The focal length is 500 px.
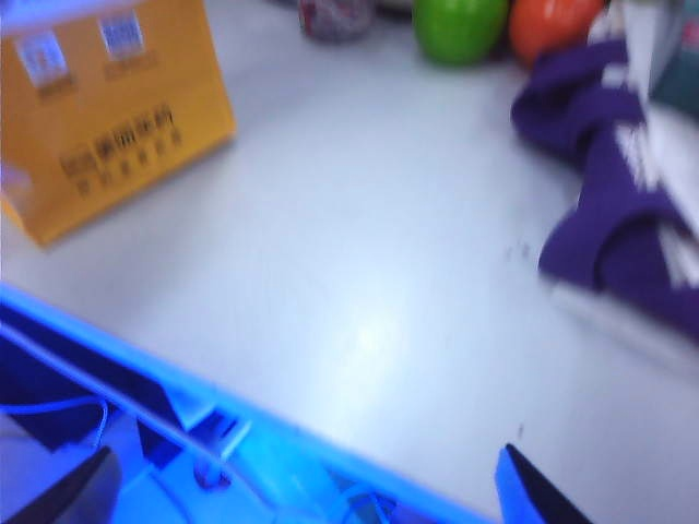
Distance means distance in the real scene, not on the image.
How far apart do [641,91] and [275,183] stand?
9.17 inches

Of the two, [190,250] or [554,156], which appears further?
[554,156]

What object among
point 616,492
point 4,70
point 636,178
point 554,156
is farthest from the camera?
point 554,156

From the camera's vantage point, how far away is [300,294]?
271mm

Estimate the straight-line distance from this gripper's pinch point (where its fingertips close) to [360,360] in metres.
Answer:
0.148

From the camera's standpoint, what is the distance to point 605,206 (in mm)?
247

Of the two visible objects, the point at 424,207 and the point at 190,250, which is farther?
the point at 424,207

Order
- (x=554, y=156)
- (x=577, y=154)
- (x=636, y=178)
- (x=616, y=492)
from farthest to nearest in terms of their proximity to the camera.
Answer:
(x=554, y=156), (x=577, y=154), (x=636, y=178), (x=616, y=492)

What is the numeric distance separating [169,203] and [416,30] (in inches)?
10.50

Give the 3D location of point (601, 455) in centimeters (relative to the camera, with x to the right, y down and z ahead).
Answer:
(10.5, 8.3, 21.3)

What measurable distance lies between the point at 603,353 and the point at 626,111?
0.464ft

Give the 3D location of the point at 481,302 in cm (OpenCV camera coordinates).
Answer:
(6.8, 2.3, 26.8)

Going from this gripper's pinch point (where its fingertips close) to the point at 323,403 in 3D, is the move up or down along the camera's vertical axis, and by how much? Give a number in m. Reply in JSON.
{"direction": "down", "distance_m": 0.028}

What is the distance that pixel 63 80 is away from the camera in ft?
0.826

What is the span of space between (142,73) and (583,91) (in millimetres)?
263

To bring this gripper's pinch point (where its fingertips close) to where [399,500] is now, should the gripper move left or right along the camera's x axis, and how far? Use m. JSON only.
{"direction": "right", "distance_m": 0.027}

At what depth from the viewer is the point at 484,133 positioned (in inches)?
14.87

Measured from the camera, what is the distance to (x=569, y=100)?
332mm

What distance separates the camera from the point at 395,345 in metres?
0.249

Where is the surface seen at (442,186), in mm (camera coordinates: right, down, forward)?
(59, -50, 335)

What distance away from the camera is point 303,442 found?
21.6cm

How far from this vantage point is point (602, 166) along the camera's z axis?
281 millimetres

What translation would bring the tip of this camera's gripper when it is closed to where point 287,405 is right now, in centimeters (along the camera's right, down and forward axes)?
(-2.2, 2.9, 13.1)

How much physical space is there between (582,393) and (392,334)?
0.303ft

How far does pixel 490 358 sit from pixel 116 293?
0.200m

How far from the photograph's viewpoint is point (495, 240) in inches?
11.82
